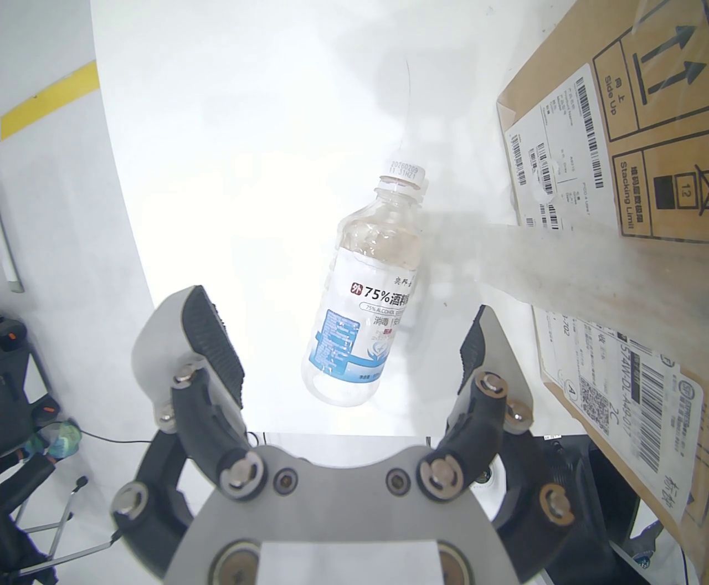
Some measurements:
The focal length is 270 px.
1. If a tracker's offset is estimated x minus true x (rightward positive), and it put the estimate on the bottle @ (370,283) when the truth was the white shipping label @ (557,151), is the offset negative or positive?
negative
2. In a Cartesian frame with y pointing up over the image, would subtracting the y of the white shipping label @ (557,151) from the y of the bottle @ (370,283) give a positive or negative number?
negative
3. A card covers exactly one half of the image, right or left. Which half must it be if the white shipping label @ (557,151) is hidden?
right
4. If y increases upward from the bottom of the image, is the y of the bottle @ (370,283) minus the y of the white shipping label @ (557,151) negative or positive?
negative
